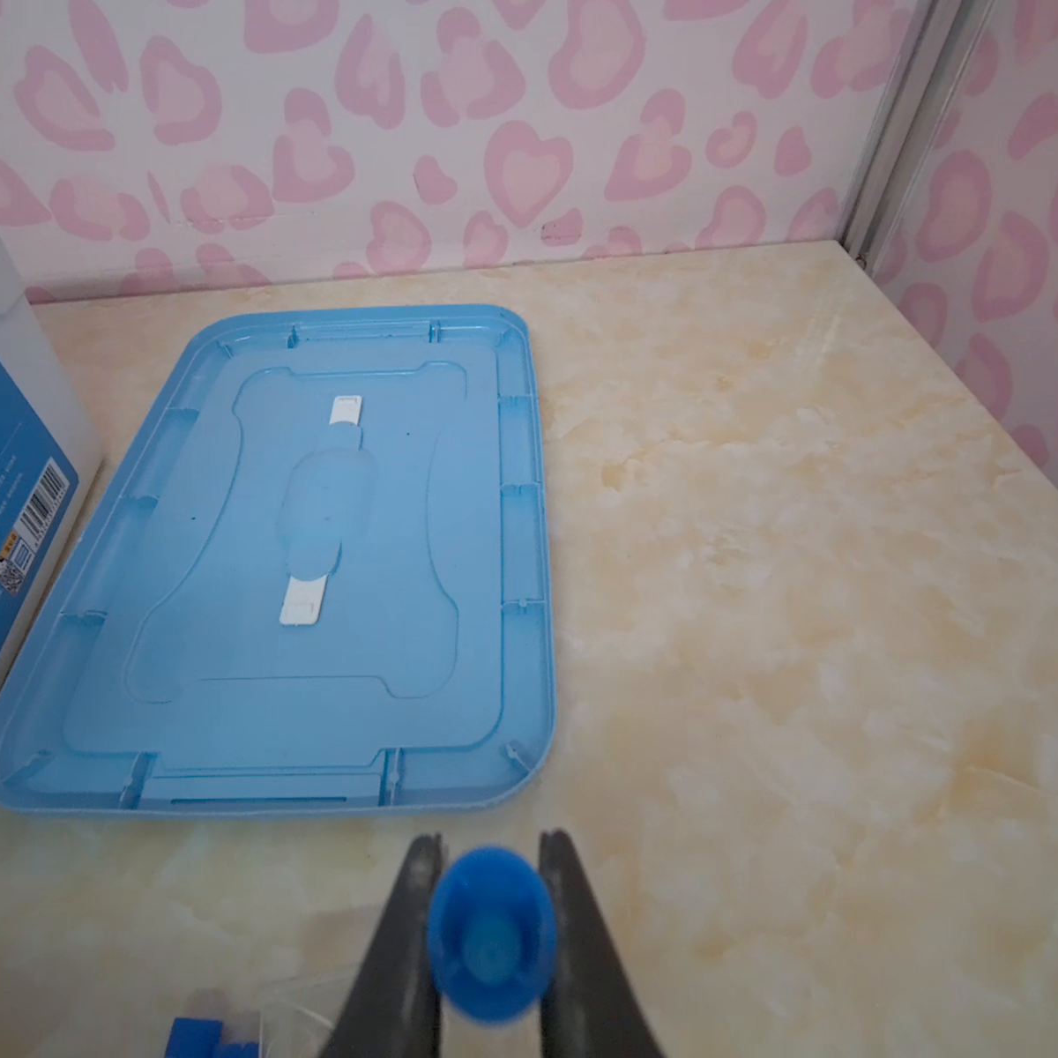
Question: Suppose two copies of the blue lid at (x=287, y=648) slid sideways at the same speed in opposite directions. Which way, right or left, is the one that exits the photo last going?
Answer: right

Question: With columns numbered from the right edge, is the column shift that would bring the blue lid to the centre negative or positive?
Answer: negative

